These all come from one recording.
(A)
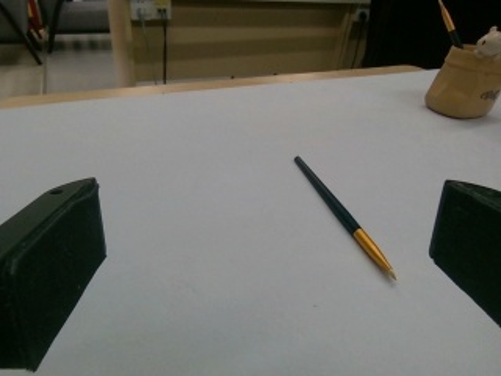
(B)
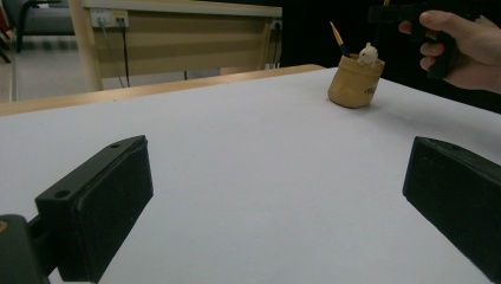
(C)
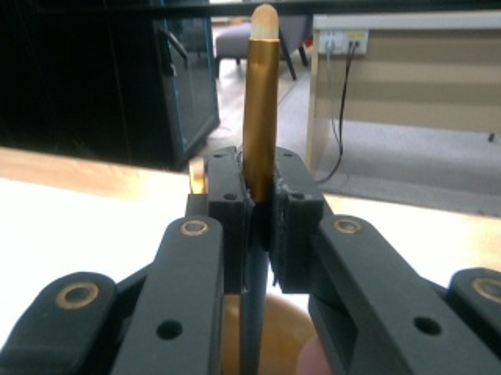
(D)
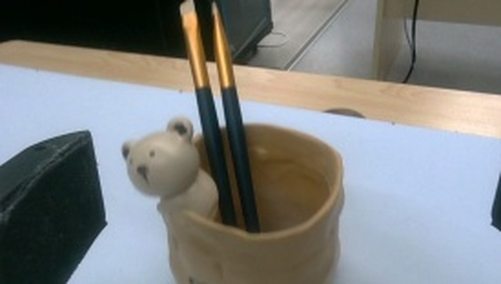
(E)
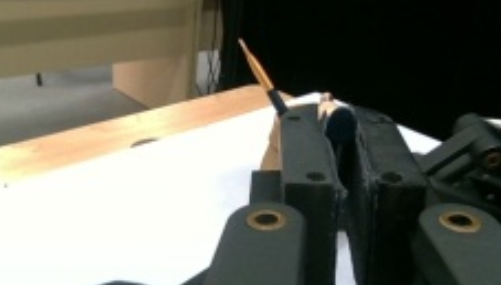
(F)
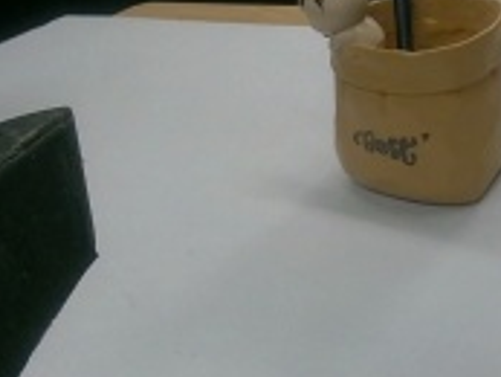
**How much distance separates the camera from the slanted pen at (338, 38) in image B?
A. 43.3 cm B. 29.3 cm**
A

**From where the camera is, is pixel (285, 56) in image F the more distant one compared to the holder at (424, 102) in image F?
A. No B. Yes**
B

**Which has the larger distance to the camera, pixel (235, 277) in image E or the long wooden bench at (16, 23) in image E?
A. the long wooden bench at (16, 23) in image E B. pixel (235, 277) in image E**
A

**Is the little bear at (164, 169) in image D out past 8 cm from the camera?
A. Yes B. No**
A

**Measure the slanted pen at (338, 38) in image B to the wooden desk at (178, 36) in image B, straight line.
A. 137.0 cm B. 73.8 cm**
A

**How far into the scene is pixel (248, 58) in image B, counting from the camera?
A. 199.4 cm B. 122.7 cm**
A

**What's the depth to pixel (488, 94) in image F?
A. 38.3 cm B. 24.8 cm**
B

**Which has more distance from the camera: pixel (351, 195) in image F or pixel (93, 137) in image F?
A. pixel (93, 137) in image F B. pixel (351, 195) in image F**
A

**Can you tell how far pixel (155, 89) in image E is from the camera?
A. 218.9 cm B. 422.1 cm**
A

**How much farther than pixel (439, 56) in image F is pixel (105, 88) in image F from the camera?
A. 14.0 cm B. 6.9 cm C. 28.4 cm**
C

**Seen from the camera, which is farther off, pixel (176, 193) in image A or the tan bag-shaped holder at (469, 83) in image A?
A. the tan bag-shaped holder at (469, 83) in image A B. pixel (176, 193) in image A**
A

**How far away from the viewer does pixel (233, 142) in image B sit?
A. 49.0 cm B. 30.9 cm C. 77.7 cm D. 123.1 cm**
B

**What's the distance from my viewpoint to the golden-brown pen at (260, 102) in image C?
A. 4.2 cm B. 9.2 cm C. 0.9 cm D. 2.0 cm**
B

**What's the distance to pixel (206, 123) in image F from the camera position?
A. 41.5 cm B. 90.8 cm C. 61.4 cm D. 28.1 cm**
A

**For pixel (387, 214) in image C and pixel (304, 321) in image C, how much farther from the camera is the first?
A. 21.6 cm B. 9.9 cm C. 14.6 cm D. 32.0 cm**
A

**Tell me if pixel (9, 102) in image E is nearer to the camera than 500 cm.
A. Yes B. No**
A

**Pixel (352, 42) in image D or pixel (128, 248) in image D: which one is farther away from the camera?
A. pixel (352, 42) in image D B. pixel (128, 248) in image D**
A

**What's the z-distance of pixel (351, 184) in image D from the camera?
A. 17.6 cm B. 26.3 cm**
B

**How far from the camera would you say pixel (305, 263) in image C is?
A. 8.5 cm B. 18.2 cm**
A

